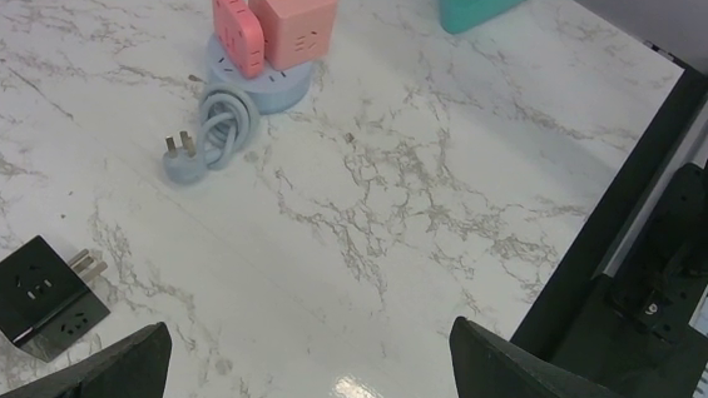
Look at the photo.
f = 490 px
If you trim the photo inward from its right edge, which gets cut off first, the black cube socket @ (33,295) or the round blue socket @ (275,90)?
the round blue socket
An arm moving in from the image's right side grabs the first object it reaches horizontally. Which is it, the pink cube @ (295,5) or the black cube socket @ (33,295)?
the pink cube
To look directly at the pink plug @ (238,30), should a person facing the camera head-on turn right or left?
right
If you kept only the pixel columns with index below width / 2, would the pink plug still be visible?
yes
